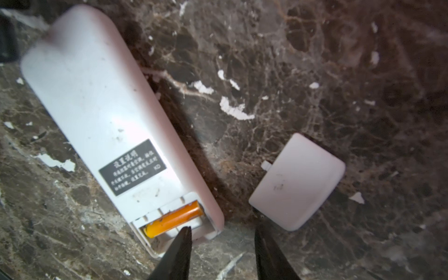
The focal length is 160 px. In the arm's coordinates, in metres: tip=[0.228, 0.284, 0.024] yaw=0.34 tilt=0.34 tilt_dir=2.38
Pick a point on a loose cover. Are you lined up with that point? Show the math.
Loose cover: pixel (297, 181)
Spot straight below the gripper: (220, 235)
Error right in the image ≈ 0.043 m
Error up in the image ≈ 0.032 m
Image right, in the arm's axes = (cos(yaw), sin(yaw)) = (cos(0.34), sin(0.34)) = (0.943, 0.333)
Image up, in the arm's axes = (-sin(yaw), cos(yaw)) = (-0.333, 0.943)
Move = error right × image right + error up × image up = 0.043 × (0.943, 0.333) + 0.032 × (-0.333, 0.943) = (0.030, 0.044) m
Goal = tip + move = (0.228, 0.284) + (0.030, 0.044) = (0.258, 0.328) m
Length of the move = √(0.030² + 0.044²) = 0.053 m
Lined up (within 0.02 m)? 0.053 ≥ 0.02, so no
